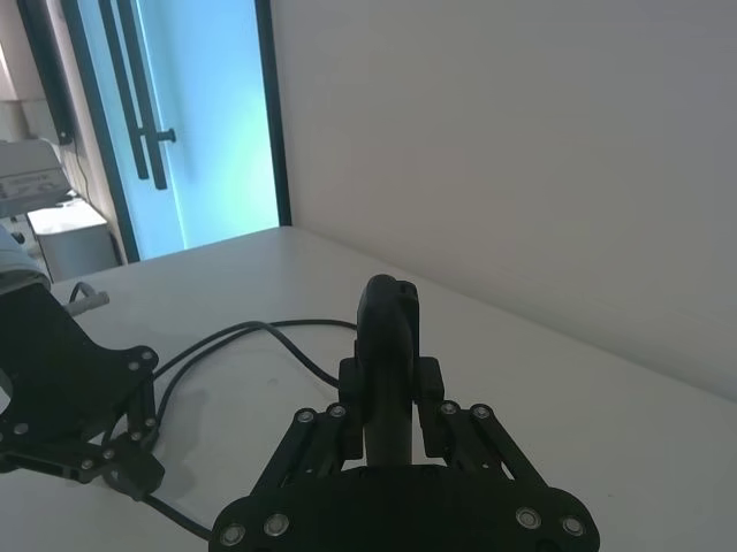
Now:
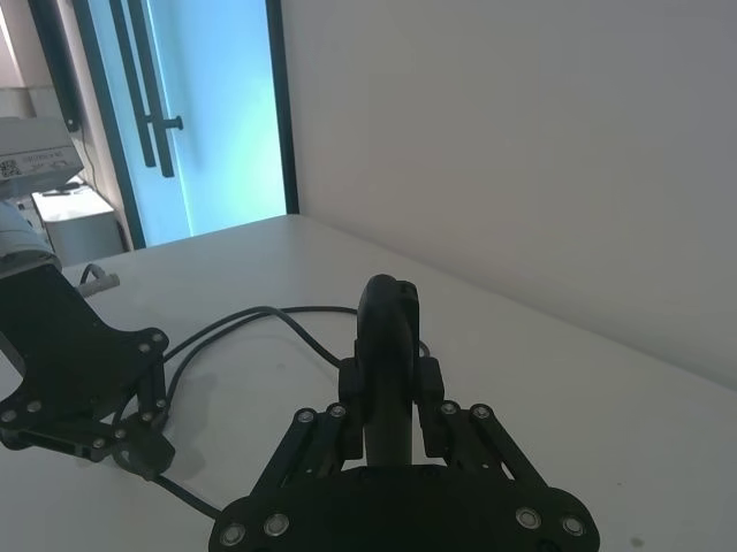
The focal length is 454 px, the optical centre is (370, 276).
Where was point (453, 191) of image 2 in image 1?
[443, 203]
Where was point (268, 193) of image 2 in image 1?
[261, 205]
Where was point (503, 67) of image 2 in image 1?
[490, 81]
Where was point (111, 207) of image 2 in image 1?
[104, 219]
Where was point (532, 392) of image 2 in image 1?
[523, 405]
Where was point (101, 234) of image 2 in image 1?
[95, 246]
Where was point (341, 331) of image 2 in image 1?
[333, 345]
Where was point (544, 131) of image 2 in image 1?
[531, 144]
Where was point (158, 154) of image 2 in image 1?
[151, 166]
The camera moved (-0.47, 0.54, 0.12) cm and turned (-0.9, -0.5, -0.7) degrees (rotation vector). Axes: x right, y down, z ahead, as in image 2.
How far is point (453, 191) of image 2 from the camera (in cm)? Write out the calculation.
In image 1: (443, 203)
Lens distortion: small
Corrected for the turn = (443, 203) rotated by (0.9, 0.5, 0.7) degrees = (448, 196)
Shift in x = 448 - 453 = -5 px, too small to triangulate
Depth ≈ 50.6 cm
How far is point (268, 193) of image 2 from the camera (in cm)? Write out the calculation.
In image 1: (261, 205)
Lens distortion: small
Corrected for the turn = (261, 205) rotated by (0.9, 0.5, 0.7) degrees = (266, 197)
Shift in y = 197 - 193 = 4 px, too small to triangulate
Depth ≈ 80.5 cm
